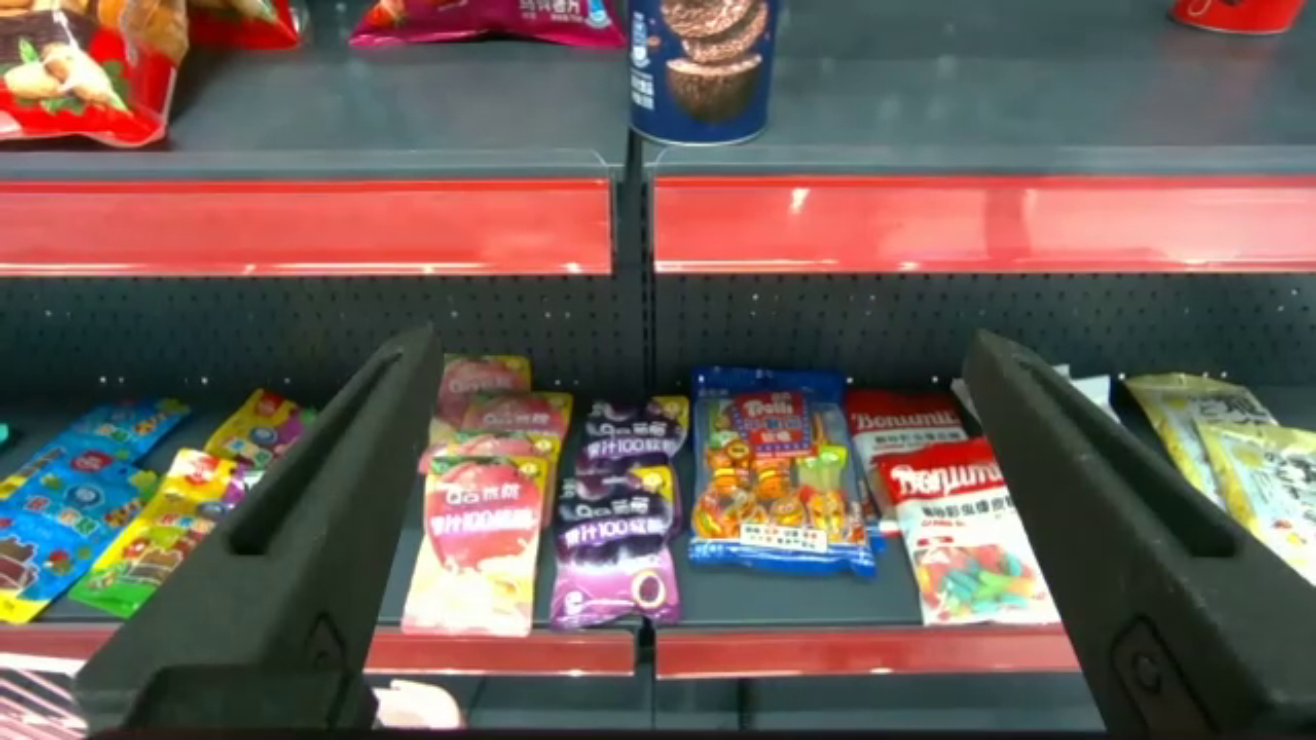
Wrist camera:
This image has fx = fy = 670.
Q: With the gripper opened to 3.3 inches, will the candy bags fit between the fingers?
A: no
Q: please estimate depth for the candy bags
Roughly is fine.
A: 24 inches
